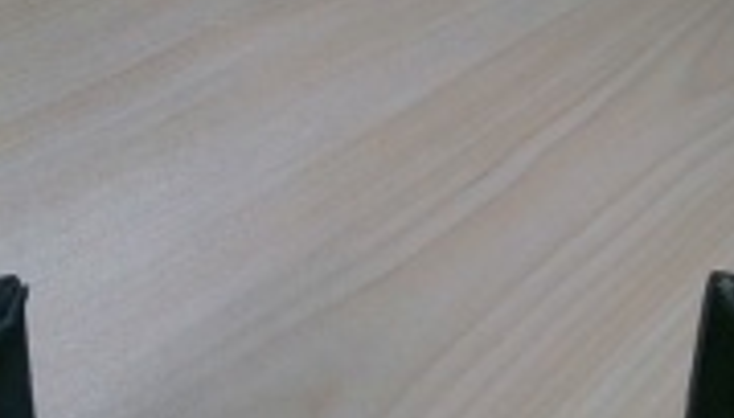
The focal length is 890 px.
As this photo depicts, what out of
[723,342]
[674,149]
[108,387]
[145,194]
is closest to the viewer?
[723,342]

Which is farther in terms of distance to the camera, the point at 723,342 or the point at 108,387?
the point at 108,387

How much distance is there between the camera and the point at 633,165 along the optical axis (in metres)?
0.221

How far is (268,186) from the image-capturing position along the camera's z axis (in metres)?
0.177

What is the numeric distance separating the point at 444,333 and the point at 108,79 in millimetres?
83

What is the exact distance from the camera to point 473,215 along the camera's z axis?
193mm

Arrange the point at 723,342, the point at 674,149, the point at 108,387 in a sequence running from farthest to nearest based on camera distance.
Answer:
the point at 674,149
the point at 108,387
the point at 723,342

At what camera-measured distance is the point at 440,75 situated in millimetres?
212

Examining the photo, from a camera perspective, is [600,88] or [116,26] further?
[600,88]

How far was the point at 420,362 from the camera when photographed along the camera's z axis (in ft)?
0.554

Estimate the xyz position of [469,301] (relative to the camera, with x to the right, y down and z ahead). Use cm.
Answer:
(2.0, 1.9, 18.1)

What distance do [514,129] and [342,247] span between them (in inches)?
2.32

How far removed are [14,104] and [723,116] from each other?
178 millimetres

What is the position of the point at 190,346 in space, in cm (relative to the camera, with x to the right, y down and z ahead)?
(-3.1, 2.4, 15.2)

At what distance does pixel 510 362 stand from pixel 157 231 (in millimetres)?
73

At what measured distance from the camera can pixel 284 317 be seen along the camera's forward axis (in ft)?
0.535

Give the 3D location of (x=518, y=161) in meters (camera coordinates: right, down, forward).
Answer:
(0.034, -0.010, 0.207)

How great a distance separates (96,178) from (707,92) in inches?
6.49

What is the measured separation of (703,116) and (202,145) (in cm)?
13.6

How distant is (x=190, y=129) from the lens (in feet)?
0.581

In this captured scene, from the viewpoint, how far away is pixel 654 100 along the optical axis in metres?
0.237

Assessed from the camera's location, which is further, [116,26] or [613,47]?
[613,47]

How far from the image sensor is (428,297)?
177 mm
